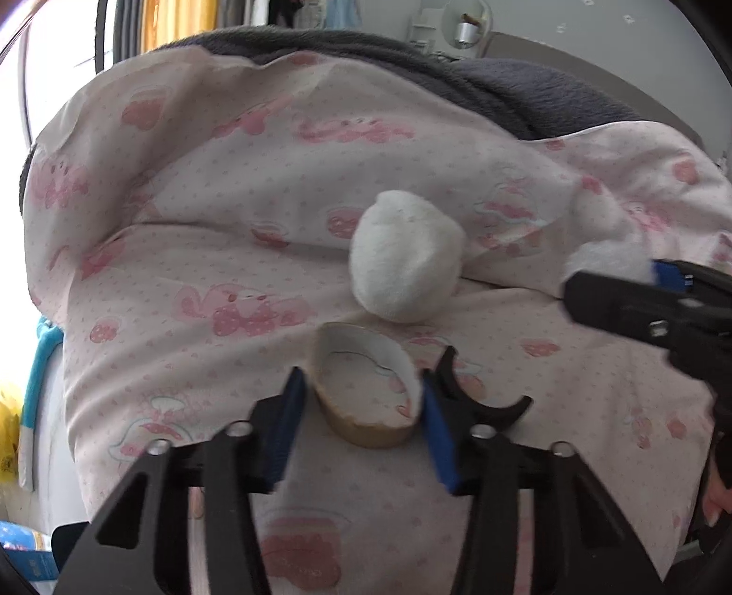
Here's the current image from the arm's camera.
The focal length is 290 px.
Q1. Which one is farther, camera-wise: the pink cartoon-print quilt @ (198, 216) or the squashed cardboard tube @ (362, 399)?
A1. The pink cartoon-print quilt.

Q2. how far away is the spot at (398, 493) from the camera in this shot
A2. 8.9 cm.

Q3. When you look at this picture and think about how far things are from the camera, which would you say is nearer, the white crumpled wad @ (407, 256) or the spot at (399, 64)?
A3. The white crumpled wad @ (407, 256).

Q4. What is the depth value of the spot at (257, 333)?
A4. 13.2 cm.

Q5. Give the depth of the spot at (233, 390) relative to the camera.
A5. 11.0 cm.

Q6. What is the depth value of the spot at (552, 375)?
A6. 14.1 cm.

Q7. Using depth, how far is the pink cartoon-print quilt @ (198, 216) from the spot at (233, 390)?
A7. 13.4 cm.

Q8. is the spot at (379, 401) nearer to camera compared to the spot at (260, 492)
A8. Nope.

